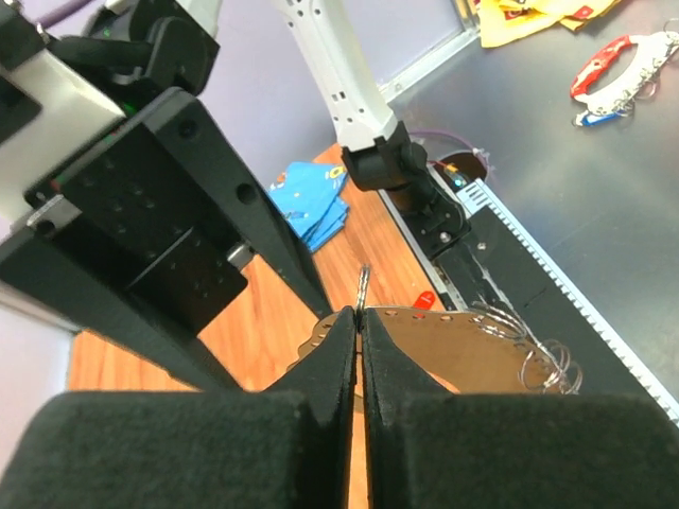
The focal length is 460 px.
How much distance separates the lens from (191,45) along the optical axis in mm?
247

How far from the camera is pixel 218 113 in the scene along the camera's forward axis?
2.644 ft

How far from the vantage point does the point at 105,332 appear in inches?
6.85

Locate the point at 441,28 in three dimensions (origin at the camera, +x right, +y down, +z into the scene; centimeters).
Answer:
(18.4, -40.6, 81.2)

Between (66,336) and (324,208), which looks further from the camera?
(66,336)

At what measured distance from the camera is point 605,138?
54.8cm

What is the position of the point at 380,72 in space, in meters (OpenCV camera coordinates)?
(0.075, -0.333, 0.837)

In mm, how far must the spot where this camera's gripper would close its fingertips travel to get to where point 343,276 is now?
515

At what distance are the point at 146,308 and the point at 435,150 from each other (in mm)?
588

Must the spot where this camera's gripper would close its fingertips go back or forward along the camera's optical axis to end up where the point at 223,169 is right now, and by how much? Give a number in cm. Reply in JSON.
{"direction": "forward", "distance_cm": 3.3}

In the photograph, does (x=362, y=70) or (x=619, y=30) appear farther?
(x=619, y=30)

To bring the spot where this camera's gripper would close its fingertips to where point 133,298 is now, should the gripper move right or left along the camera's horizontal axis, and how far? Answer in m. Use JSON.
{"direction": "left", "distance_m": 0.088}

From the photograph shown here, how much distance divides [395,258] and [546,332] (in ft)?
0.749

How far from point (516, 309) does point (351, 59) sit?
1.061ft

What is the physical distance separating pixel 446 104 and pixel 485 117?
8.5 cm

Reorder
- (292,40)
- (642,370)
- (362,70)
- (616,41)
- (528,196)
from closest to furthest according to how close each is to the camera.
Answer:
(642,370)
(362,70)
(528,196)
(616,41)
(292,40)

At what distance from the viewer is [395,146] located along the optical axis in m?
0.531

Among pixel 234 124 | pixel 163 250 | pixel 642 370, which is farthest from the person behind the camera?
pixel 234 124

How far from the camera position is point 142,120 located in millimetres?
174

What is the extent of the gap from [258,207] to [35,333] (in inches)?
38.34

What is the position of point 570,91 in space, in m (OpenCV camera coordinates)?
(0.317, -0.224, 0.612)

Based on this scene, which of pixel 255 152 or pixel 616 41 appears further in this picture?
pixel 255 152

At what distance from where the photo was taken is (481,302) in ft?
1.724

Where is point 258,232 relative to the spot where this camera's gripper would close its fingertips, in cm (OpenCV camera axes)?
(-3.9, -2.9, 3.7)

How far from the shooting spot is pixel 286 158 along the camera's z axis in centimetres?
90.4

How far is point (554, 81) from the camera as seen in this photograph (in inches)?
25.20

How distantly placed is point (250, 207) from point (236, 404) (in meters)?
0.156
